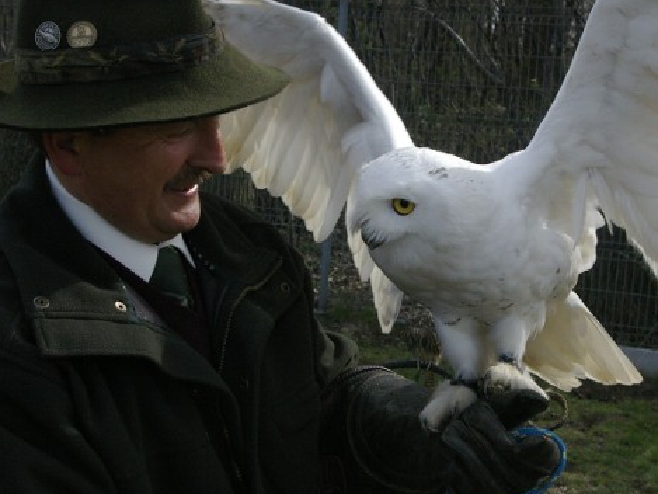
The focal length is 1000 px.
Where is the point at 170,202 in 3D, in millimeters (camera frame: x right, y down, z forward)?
(-303, -85, 1924)

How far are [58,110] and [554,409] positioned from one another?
13.7 ft

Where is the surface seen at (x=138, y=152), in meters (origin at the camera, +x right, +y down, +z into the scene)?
(-0.36, -0.18, 1.88)

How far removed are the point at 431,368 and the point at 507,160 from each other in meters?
0.65

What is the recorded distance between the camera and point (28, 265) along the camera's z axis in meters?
1.74

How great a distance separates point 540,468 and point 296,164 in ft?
5.97

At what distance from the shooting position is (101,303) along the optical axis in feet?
5.73

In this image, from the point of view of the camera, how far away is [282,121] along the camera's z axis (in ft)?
12.0

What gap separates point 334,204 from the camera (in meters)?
3.72

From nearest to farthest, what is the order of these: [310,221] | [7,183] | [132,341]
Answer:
1. [132,341]
2. [310,221]
3. [7,183]

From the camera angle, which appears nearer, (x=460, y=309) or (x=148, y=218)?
(x=148, y=218)

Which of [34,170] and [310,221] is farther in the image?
[310,221]

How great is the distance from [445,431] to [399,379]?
0.80 ft

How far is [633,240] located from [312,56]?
4.05ft

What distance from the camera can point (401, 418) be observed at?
2.32 metres

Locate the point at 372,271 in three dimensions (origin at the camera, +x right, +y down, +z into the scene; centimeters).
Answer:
(16, 9, 366)

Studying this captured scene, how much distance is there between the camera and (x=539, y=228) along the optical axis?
109 inches

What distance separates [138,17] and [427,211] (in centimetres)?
100

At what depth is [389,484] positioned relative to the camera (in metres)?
2.30

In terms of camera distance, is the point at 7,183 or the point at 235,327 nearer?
the point at 235,327

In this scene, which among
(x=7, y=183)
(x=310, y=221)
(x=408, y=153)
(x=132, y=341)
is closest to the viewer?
(x=132, y=341)

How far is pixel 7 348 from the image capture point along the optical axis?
5.41ft

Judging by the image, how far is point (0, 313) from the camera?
168cm
